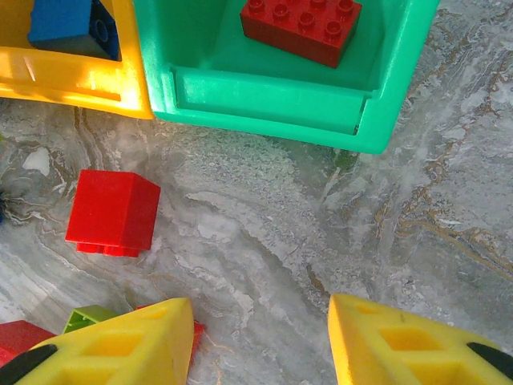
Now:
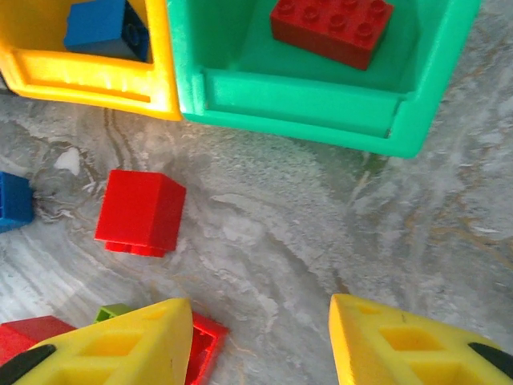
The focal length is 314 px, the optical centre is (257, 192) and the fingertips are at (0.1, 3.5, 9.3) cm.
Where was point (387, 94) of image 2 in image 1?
[355, 91]
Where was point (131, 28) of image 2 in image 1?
[100, 24]
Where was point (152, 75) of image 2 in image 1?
[121, 73]
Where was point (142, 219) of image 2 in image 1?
[115, 220]
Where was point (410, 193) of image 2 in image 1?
[379, 188]
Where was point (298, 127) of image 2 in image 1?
[270, 124]
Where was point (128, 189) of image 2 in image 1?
[100, 189]
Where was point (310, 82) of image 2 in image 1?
[279, 80]
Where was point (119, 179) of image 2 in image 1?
[91, 179]
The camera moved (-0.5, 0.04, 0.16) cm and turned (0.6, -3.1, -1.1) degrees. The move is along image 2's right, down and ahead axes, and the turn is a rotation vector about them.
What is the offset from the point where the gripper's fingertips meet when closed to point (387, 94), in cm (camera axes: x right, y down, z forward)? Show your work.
Match in image 1: (355, 91)
Lens distortion: small, but the parallax is too slight for a reliable depth
Depth by eye ≈ 13.5 cm
Right of the camera = (x - centre x) · depth / focal length = (387 - 257) · 13.5 / 314 = 5.6 cm
Down from the camera = (y - centre y) · depth / focal length = (94 - 192) · 13.5 / 314 = -4.2 cm
From the fingertips = (right, down, depth) - fingertips = (5.6, -4.2, 13.5) - (0.1, 3.5, 9.3) = (5.5, -7.7, 4.2) cm
Between the fingers? no
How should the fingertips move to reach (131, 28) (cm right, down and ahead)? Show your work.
Match in image 1: (100, 24)
Lens distortion: small
With the camera's turn undone = (100, 24) rotated by (-0.6, 3.1, 1.1) degrees = (125, 30)
Parallax in x = 125 - 131 = -6 px, too small to triangulate
Depth by eye ≈ 20.0 cm
Right of the camera ≈ -8.1 cm
Down from the camera ≈ -10.6 cm
From the fingertips = (right, down, depth) - fingertips = (-8.1, -10.6, 20.0) - (0.1, 3.5, 9.3) = (-8.2, -14.1, 10.7) cm
Between the fingers? no
